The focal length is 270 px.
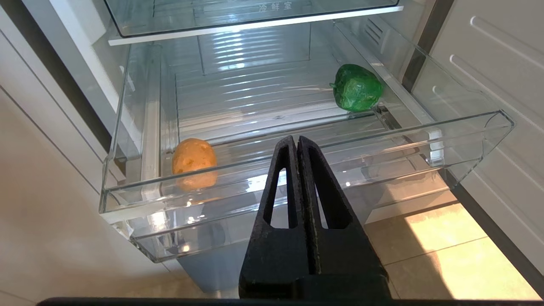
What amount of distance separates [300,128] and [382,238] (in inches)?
33.16

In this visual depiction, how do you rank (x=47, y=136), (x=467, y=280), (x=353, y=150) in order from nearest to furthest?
1. (x=353, y=150)
2. (x=47, y=136)
3. (x=467, y=280)

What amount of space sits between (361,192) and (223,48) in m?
0.42

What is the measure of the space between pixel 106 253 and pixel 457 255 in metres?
1.29

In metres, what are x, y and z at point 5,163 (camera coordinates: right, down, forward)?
(-0.460, 0.014, 0.465)

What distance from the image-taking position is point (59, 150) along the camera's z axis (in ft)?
1.56

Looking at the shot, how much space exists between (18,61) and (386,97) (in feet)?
1.82

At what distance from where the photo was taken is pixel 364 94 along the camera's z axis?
0.47 m

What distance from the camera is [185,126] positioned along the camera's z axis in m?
0.50

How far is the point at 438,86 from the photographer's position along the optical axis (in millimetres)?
422

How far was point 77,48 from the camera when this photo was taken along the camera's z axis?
34.6 cm

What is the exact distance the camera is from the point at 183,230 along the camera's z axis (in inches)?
11.71

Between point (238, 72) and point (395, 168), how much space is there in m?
0.38

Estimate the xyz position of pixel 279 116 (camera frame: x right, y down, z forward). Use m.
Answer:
(0.008, -0.074, 0.524)

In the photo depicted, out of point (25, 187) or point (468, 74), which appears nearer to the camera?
point (468, 74)

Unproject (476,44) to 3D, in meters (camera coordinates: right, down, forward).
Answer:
(0.260, -0.143, 0.352)

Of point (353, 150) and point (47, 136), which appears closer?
point (353, 150)

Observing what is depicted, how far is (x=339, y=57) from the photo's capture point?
0.59m

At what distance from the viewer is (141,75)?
44.6cm

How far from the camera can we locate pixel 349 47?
58.9cm

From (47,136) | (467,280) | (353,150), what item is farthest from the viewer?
(467,280)

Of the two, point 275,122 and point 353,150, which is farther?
point 275,122

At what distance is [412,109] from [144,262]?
0.85 metres
